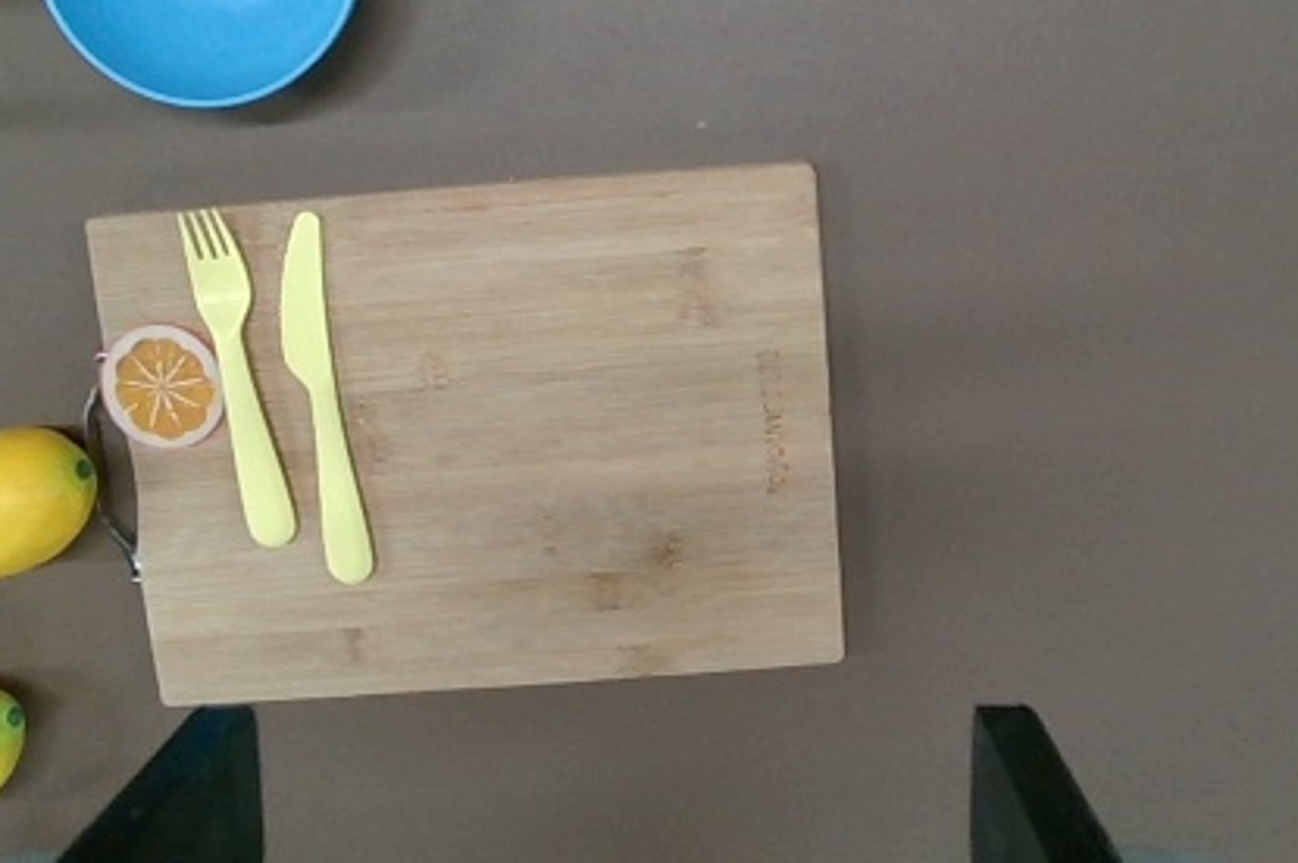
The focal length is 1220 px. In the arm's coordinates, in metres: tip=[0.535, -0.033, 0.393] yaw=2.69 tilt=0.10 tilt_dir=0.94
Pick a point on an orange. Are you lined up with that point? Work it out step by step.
Orange: pixel (161, 373)
Going straight down, the gripper lands at: (686, 257)
Error right in the picture ≈ -0.239 m
Error up in the picture ≈ -0.049 m
Picture right, in the arm's axes = (cos(yaw), sin(yaw)) = (cos(2.69), sin(2.69)) = (-0.900, 0.436)
Picture up, in the arm's axes = (-sin(yaw), cos(yaw)) = (-0.436, -0.900)
Move = error right × picture right + error up × picture up = -0.239 × (-0.900, 0.436) + (-0.049) × (-0.436, -0.900) = (0.236, -0.060) m
Target = tip + move = (0.535, -0.033) + (0.236, -0.060) = (0.771, -0.093) m
Length of the move = √(0.236² + (-0.060)²) = 0.244 m
Lined up (within 0.02 m)? 0.244 ≥ 0.02, so no
